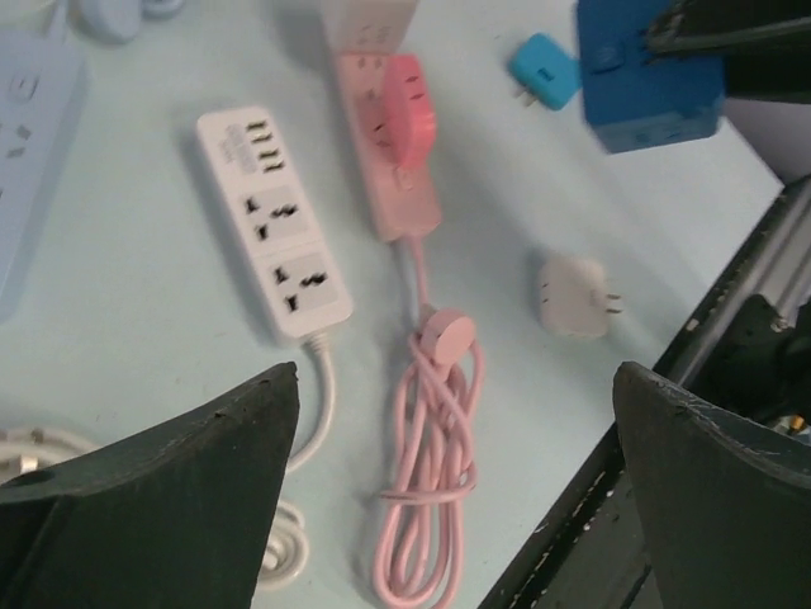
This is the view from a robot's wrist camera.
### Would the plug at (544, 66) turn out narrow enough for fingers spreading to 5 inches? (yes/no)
yes

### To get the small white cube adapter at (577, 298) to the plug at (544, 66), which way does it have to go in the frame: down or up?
up

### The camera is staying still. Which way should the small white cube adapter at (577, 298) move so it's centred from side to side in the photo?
left

